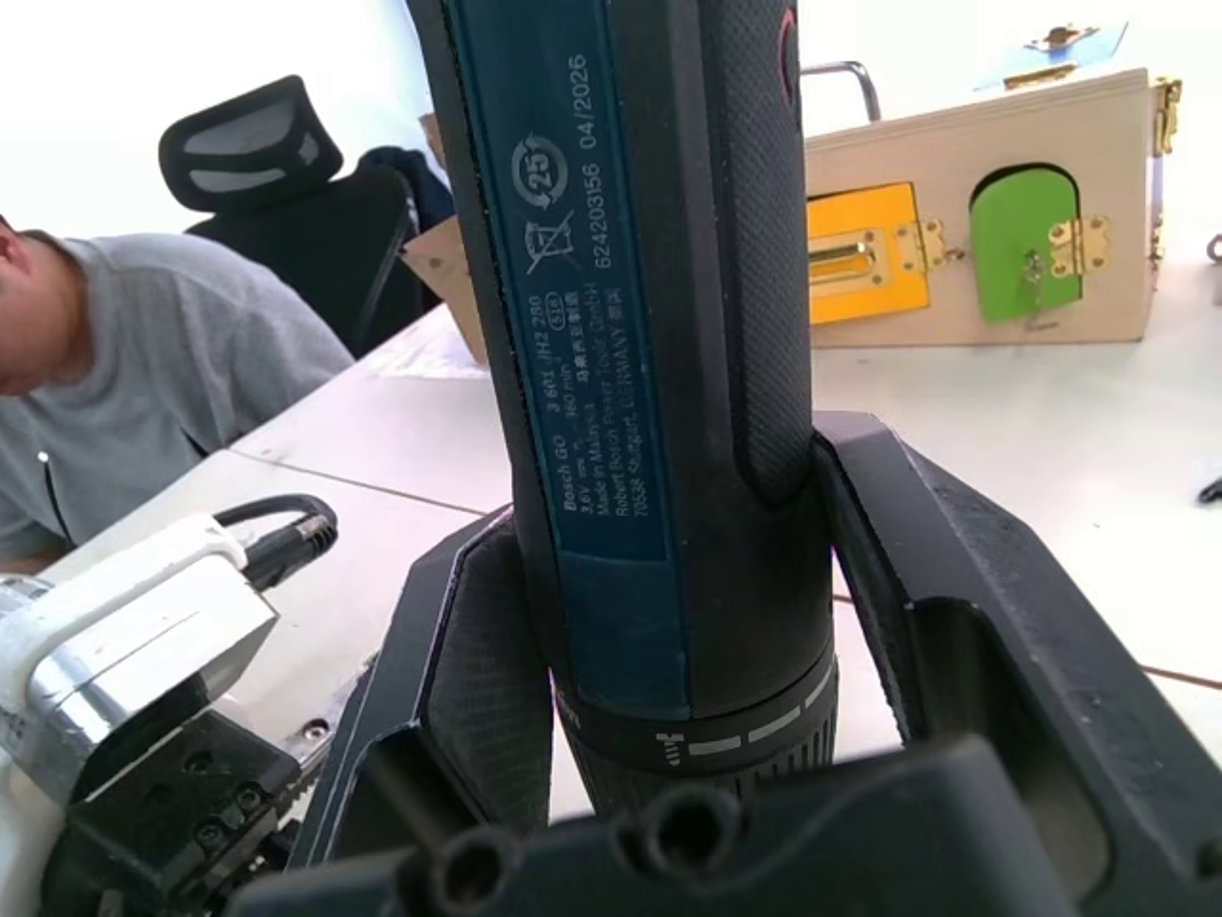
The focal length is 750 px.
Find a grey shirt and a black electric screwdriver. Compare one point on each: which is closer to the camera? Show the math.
Grey shirt: pixel (205, 344), depth ≈ 83.0 cm
Black electric screwdriver: pixel (621, 134), depth ≈ 6.0 cm
Comparison: 6.0 < 83.0
Closer: black electric screwdriver
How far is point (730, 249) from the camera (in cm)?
6.5
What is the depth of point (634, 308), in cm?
6.4
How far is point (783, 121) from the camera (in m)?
0.066
